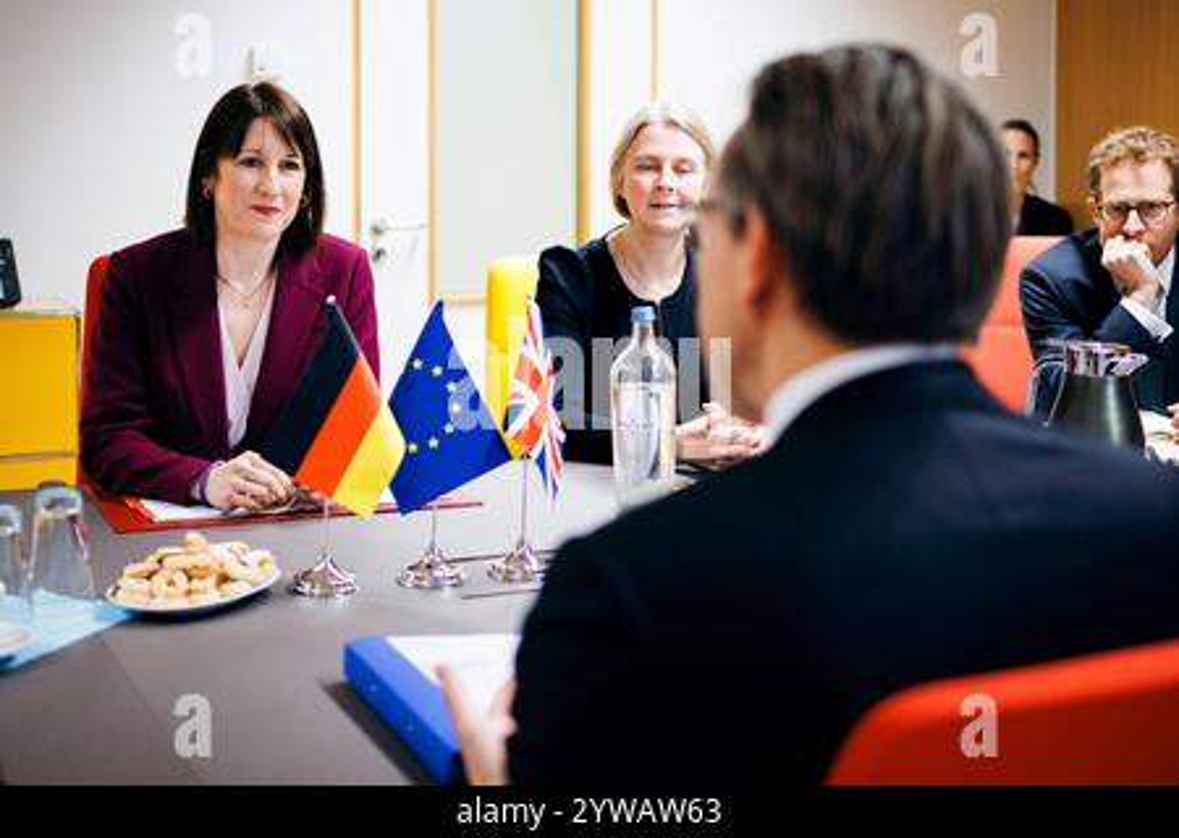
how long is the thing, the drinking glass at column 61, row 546 0.13 meters.
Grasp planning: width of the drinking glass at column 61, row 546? 0.06 meters.
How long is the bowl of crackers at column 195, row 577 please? 0.20 meters.
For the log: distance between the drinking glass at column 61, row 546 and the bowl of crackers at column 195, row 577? 0.17 meters.
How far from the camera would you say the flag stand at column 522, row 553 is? 2.60 meters.
